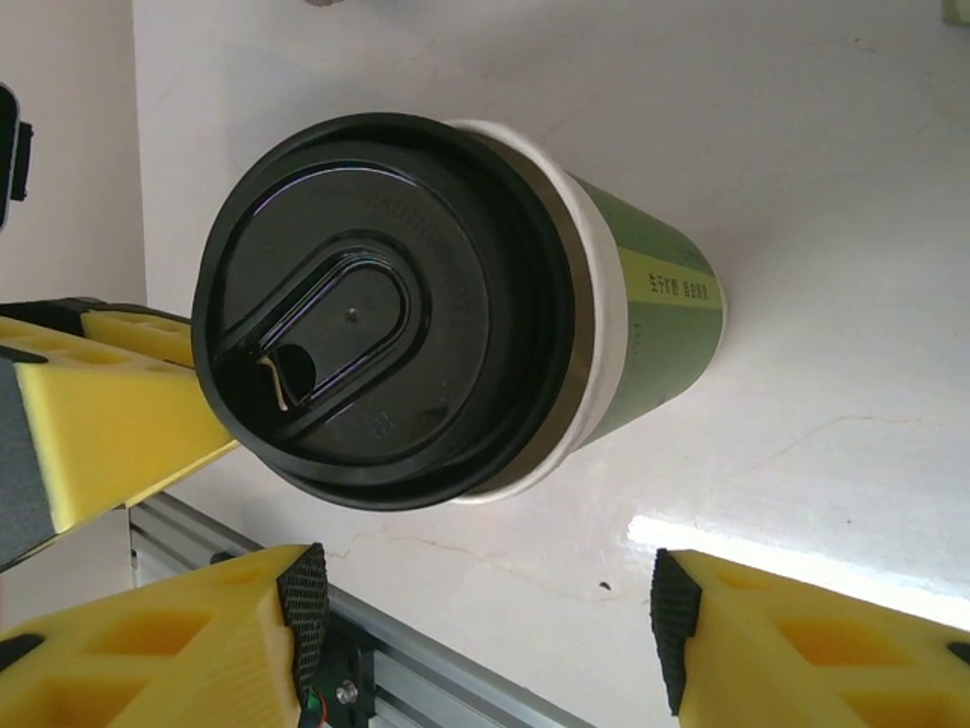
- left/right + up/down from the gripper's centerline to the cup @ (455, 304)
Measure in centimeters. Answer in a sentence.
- Shift it 0.6 cm to the left and 3.4 cm up.
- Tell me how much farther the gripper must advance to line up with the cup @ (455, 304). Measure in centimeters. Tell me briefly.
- Close to 3.0 cm.
